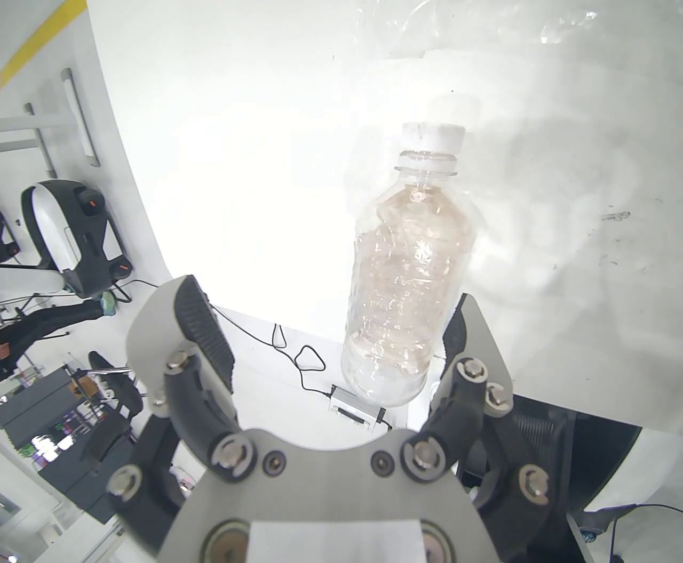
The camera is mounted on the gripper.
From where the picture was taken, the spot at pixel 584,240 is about 14.0 cm away.
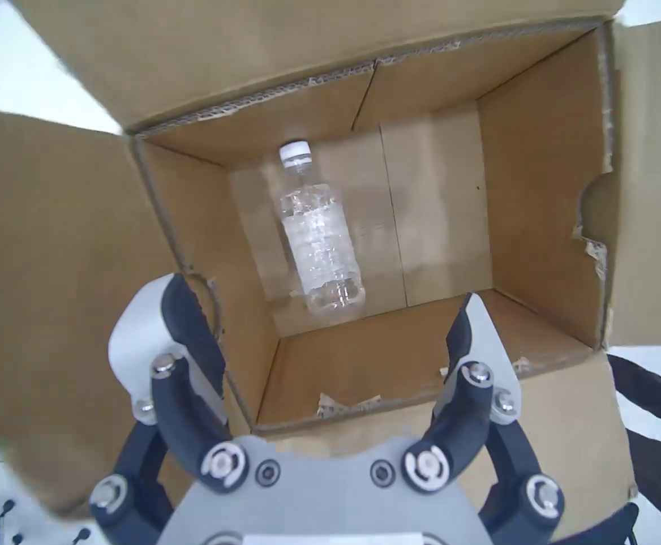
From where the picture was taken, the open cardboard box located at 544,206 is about 23.5 cm away.
